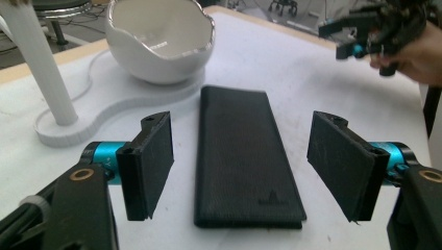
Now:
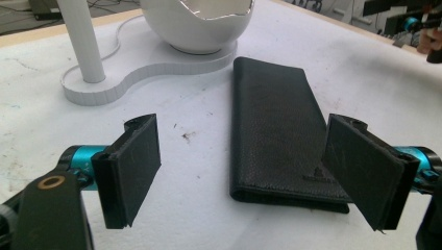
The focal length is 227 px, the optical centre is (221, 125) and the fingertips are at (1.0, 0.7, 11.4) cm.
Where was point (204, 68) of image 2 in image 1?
[173, 98]
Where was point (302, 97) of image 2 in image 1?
[263, 121]
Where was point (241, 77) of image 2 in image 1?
[207, 106]
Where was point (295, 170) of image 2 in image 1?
[252, 195]
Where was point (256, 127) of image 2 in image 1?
[218, 157]
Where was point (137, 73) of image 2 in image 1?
[108, 110]
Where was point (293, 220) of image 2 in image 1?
[252, 241]
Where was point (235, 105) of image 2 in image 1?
[200, 136]
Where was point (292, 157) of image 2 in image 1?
[250, 183]
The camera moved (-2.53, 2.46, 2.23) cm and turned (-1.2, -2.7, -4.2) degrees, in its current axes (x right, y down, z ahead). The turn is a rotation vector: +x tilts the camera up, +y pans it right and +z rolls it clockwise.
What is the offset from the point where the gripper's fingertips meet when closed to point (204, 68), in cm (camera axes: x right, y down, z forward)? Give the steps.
Same point in image 1: (173, 98)
Lens distortion: small
With the camera's turn undone = (173, 98) rotated by (1.2, 2.7, 4.2) degrees = (186, 90)
Shift in y = 90 - 68 = 22 px
Pixels from centre = 90 - 125 = -35 px
Depth = (focal length × move down - pixels from centre × move ahead) / shift = (227 × 2.46 - (-35) × 2.23) / 22 = (558.42 - (-78.05)) / 22 = 636.47 / 22 = 28.9 cm
Right of the camera = (x - centre x) × depth / focal length = (204 - 221) × 28.9 / 227 = -2.2 cm
Down from the camera = (y - centre y) × depth / focal length = (68 - 125) × 28.9 / 227 = -7.3 cm
From the fingertips = (right, down, depth) - fingertips = (-2.2, -7.3, 28.9) - (1.0, 0.7, 11.4) = (-3.2, -8.0, 17.5) cm
Would closing now pinch that exact spot? no
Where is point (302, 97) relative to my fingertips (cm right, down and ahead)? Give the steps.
Same point in image 1: (263, 121)
Lens distortion: small
With the camera's turn undone = (263, 121) rotated by (1.2, 2.7, 4.2) degrees = (275, 120)
Shift in x = 275 - 302 = -27 px
Pixels from centre = 275 - 221 = 54 px
Depth = (focal length × move right - pixels from centre × move ahead) / shift = (227 × (-2.53) - 54 × 2.23) / (-27) = (-574.31 - 120.42) / (-27) = -694.73 / (-27) = 25.7 cm
Right of the camera = (x - centre x) × depth / focal length = (302 - 221) × 25.7 / 227 = 9.2 cm
Down from the camera = (y - centre y) × depth / focal length = (97 - 125) × 25.7 / 227 = -3.2 cm
From the fingertips = (right, down, depth) - fingertips = (9.2, -3.2, 25.7) - (1.0, 0.7, 11.4) = (8.2, -3.9, 14.3) cm
Would closing now pinch that exact spot? no
